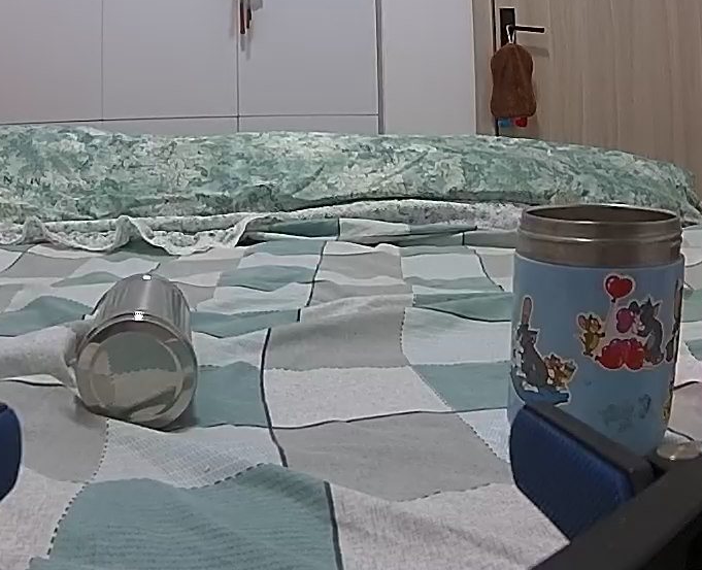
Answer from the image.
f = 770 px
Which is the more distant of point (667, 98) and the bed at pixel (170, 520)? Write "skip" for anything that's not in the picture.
point (667, 98)
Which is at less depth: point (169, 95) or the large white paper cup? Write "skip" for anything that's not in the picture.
skip
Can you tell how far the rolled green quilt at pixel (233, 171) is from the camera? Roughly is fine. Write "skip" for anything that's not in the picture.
1.2 m
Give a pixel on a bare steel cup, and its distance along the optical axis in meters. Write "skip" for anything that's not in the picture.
(138, 366), 0.4 m
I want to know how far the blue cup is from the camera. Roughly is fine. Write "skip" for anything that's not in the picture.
0.3 m
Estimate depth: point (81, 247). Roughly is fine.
1.0 m
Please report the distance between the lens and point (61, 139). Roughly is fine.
1.3 m
